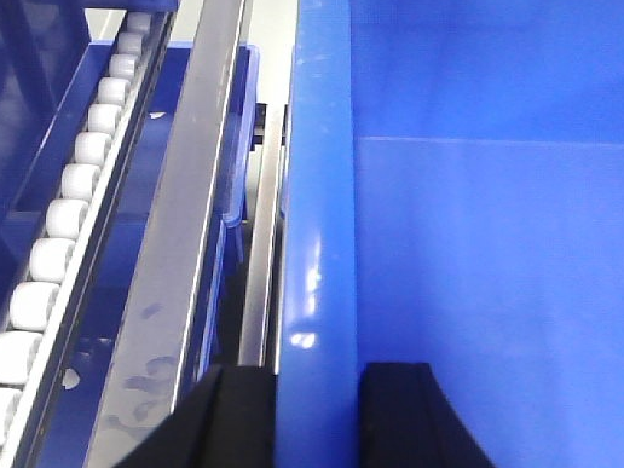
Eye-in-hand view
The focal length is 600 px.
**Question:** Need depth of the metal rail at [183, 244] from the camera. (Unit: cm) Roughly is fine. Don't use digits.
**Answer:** thirty-six centimetres

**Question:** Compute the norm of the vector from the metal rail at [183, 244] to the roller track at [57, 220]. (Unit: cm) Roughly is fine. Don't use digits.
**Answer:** eleven centimetres

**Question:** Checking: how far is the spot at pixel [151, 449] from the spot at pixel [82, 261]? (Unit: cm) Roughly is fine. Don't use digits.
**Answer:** thirty-four centimetres

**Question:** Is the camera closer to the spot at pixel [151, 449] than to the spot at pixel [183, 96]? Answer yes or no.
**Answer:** yes

